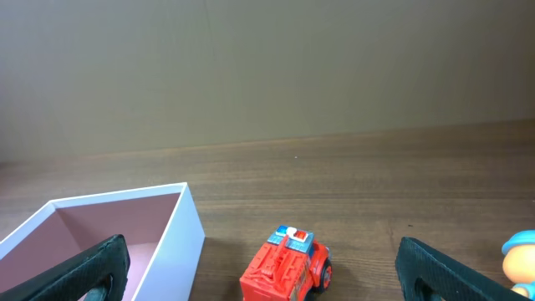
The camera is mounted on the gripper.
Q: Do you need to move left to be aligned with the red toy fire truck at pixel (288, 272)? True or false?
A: false
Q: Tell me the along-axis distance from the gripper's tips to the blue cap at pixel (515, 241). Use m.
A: 0.125
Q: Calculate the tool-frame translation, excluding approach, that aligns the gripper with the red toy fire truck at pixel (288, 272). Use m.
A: 0.020 right / 0.118 down
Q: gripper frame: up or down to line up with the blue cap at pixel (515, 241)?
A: down
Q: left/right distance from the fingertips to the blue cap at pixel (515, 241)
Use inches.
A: 9.2 right
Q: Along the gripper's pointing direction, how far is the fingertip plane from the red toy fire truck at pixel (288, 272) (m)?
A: 0.094
